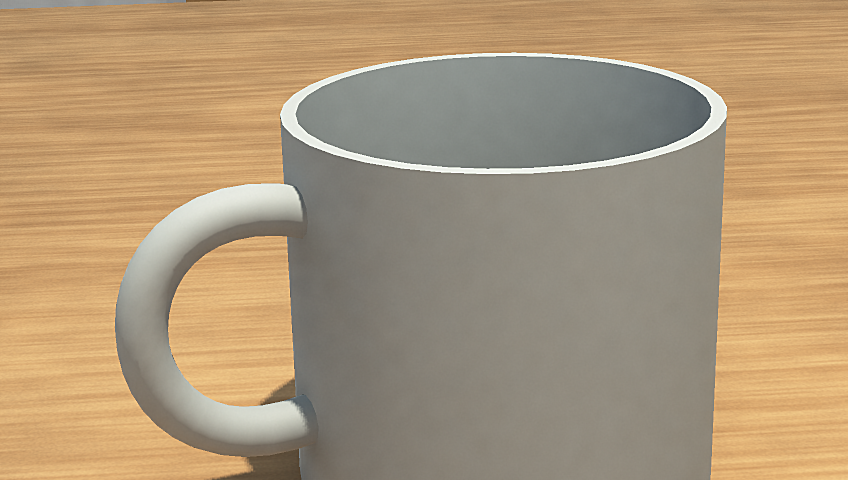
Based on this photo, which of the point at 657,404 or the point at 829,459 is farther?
the point at 829,459

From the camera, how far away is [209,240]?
29.5cm

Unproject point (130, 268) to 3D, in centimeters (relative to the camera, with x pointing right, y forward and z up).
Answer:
(-5.4, 29.5, -0.5)

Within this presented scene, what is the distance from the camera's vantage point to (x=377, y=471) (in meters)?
0.30

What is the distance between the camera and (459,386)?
291 millimetres

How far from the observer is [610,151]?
0.35 metres

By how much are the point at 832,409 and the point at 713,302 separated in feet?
0.22

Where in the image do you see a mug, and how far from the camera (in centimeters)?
(470, 275), 28.3 centimeters

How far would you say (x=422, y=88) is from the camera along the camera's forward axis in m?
0.35

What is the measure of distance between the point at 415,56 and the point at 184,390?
395mm

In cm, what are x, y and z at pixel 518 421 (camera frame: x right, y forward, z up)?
(1.7, 29.2, -3.3)

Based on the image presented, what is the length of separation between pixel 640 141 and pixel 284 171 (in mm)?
81

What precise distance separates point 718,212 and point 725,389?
0.08m

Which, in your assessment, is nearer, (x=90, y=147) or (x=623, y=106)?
(x=623, y=106)

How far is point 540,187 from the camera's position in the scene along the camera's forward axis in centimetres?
27.7

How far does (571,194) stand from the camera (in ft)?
0.91

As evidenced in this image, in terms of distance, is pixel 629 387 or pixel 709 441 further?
pixel 709 441

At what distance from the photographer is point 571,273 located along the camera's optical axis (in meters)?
0.28
